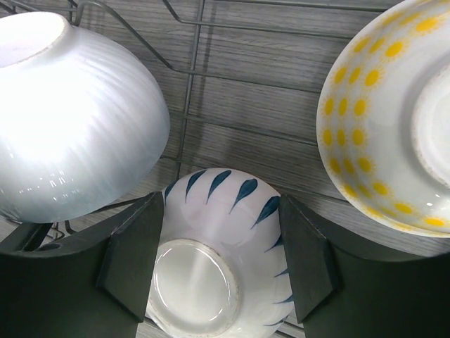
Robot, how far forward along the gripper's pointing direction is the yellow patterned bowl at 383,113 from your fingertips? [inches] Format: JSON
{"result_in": 0.2}
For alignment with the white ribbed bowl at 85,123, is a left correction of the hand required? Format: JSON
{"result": true}
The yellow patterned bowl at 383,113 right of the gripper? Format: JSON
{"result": true}
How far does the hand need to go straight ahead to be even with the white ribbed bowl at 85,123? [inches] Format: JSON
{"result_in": 0.4}
